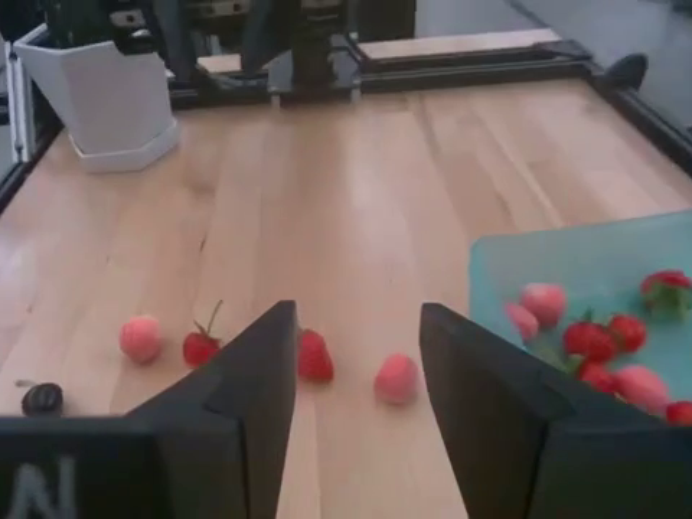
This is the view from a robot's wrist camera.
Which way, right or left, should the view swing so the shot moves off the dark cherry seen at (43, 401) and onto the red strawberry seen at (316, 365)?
right

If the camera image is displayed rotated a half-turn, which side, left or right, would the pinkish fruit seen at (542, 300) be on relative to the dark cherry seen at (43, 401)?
left

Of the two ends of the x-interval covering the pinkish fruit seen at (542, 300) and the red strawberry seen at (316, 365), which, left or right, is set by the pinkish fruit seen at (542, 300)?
right

